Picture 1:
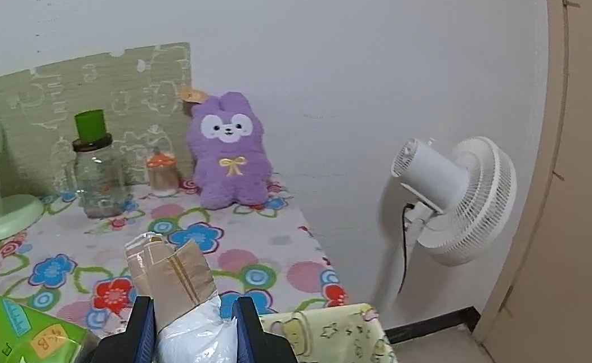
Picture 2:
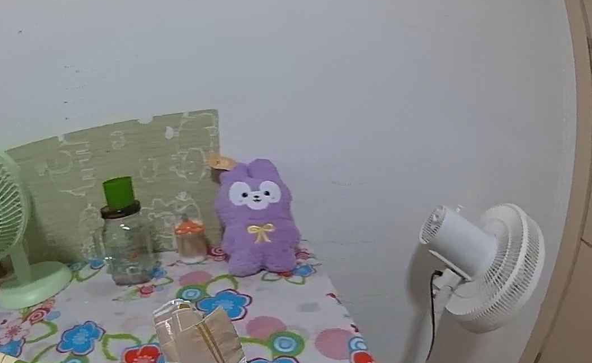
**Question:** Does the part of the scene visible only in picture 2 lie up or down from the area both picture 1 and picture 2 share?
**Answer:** Up

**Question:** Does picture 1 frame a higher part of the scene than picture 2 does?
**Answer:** No

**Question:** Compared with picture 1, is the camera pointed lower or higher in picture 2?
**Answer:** Higher

